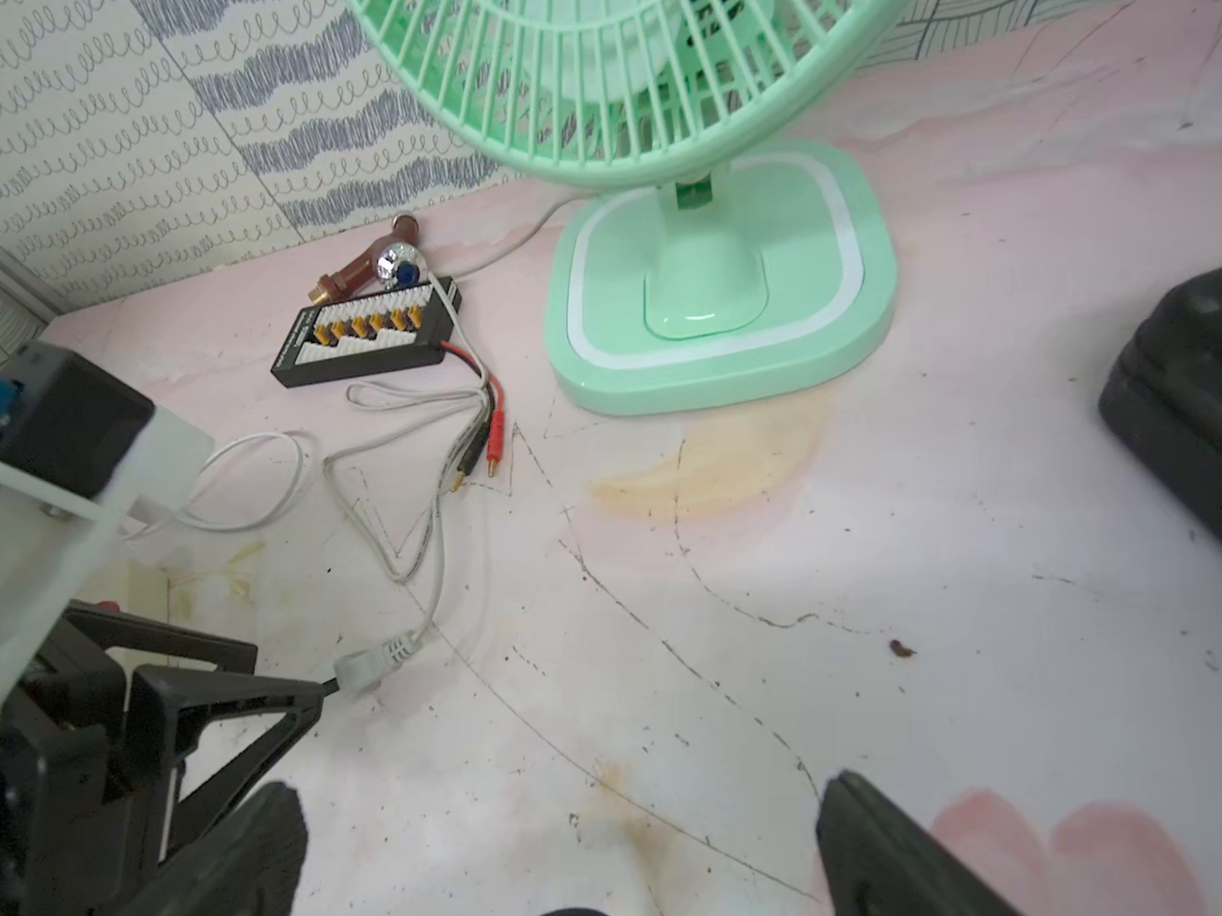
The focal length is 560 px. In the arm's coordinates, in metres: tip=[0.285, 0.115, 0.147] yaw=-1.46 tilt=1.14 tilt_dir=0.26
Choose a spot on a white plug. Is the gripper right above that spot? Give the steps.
White plug: at (359, 669)
Spot straight below the gripper: (675, 879)
Offset right in the image ≈ -0.143 m
Offset up in the image ≈ 0.082 m
Image right, in the arm's axes = (cos(yaw), sin(yaw)) = (cos(-1.46), sin(-1.46)) = (0.111, -0.994)
Image up, in the arm's axes = (-sin(yaw), cos(yaw)) = (0.994, 0.111)
Move = offset right · image right + offset up · image up = -0.143 · (0.111, -0.994) + 0.082 · (0.994, 0.111) = (0.066, 0.151) m
New position = tip + move = (0.285, 0.115) + (0.066, 0.151) = (0.351, 0.266) m
Distance to move = √(0.066² + 0.151²) = 0.165 m
Lined up (within 0.02 m)? 0.165 ≥ 0.02, so no
